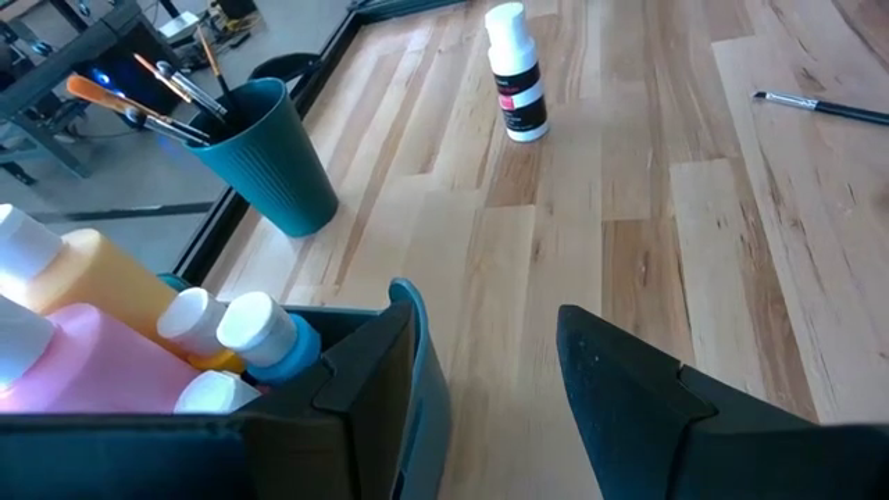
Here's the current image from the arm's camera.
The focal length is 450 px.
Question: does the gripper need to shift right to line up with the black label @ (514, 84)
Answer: yes

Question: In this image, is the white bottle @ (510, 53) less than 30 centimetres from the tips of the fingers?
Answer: yes

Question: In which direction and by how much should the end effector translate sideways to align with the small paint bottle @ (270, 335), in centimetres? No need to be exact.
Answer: left by 8 centimetres

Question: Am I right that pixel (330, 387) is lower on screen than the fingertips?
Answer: yes

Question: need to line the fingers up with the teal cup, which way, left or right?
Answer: left

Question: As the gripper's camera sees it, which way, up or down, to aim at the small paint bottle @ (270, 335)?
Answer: down

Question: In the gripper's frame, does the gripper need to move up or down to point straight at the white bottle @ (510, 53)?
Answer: up

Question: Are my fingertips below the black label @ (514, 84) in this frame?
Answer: yes

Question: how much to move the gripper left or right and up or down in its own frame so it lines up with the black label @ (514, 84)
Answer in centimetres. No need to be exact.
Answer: right by 4 centimetres, up by 6 centimetres

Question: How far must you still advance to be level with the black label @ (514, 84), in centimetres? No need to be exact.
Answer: 25 centimetres

